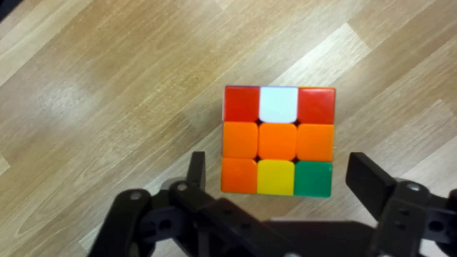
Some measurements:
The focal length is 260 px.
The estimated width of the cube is 6cm.
